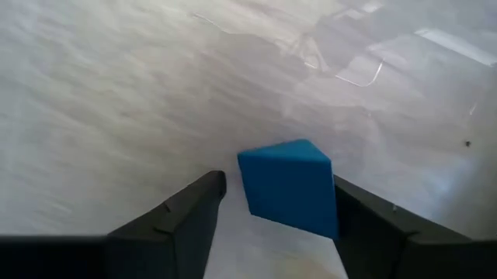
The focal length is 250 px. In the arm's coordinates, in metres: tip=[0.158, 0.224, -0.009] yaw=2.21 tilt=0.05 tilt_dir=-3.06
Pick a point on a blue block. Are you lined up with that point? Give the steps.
Blue block: at (287, 188)
Spot straight below the gripper: (271, 181)
Offset right in the image ~ 0.002 m
Offset up in the image ~ 0.008 m, after correcting for the viewing angle (in raw pixels, the point is below the landing spot)
Image right, in the arm's axes = (cos(yaw), sin(yaw)) = (cos(2.21), sin(2.21)) = (-0.597, 0.803)
Image up, in the arm's axes = (-sin(yaw), cos(yaw)) = (-0.803, -0.597)
Move = offset right * image right + offset up * image up = 0.002 * (-0.597, 0.803) + 0.008 * (-0.803, -0.597) = (-0.008, -0.003) m
Goal = tip + move = (0.158, 0.224) + (-0.008, -0.003) = (0.150, 0.221) m
Distance to move = sqrt((-0.008)**2 + (-0.003)**2) = 0.009 m
Lined up (within 0.02 m)? 0.009 < 0.02, so yes
